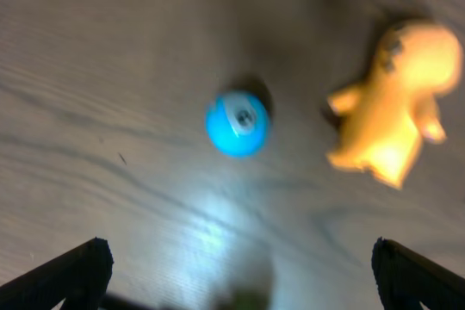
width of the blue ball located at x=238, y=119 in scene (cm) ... 5.6
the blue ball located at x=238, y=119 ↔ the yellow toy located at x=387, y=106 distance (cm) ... 12.4
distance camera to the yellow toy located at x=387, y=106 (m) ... 0.231
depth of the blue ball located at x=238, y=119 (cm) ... 23.7
